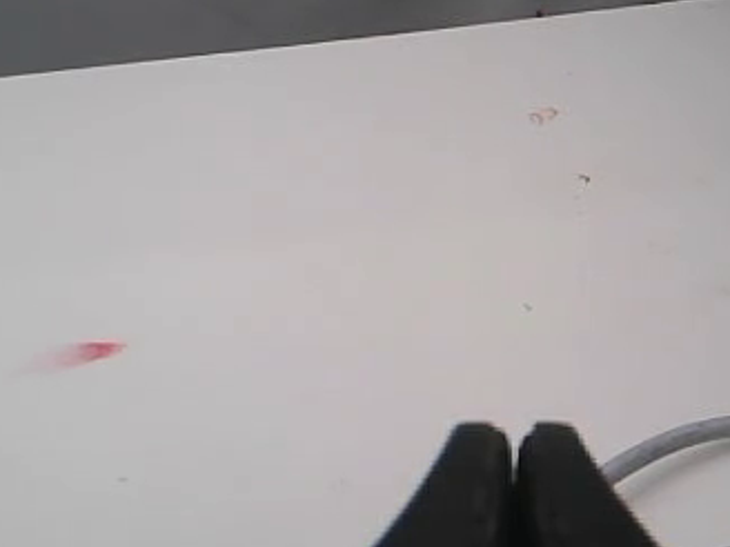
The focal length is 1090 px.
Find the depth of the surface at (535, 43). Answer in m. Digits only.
0.632

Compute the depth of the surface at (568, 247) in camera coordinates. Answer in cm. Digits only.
46.3

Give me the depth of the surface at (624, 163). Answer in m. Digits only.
0.510

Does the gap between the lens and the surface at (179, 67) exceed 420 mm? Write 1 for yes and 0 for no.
1

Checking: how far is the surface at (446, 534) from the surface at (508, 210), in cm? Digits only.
41.1

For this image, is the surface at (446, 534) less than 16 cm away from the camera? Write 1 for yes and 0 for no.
1

